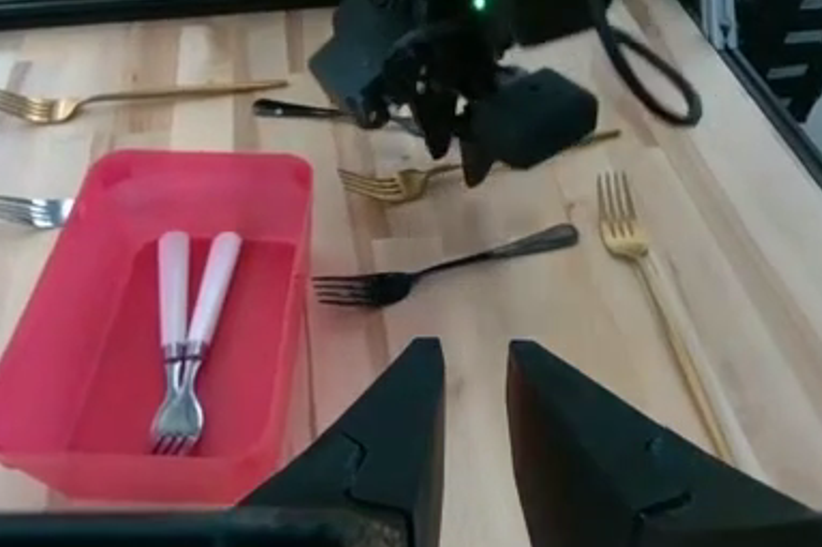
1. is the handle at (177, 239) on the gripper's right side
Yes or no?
No
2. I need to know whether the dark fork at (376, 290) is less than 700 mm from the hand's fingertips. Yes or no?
Yes
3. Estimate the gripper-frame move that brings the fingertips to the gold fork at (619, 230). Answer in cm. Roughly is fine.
The hand-frame displacement from the fingertips to the gold fork at (619, 230) is 12 cm right, 9 cm down and 33 cm forward.
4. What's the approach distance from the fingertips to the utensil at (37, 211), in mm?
In the gripper's forward direction, the gap from the tips to the utensil at (37, 211) measures 328 mm.
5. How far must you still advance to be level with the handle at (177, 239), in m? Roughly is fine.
Along the tool axis, the handle at (177, 239) sits beyond the tool tip by 0.30 m.
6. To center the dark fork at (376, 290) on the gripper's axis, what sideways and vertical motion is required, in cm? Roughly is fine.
To line the gripper up with the dark fork at (376, 290) in its own frame, it should move 3 cm left and 11 cm down.
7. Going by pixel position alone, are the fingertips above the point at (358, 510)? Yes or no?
Yes.
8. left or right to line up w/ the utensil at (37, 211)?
To grasp the utensil at (37, 211), the jaws have to slide left.
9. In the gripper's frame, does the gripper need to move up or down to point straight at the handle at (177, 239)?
For pointing at the handle at (177, 239), the required vertical shift in the gripper frame is down.
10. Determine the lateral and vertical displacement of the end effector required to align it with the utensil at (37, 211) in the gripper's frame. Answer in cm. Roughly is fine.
The in-plane displacement from the gripper axis to the utensil at (37, 211) amounts to 25 cm left and 7 cm down.
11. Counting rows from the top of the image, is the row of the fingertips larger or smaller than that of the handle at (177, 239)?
The row number is larger for the fingertips.
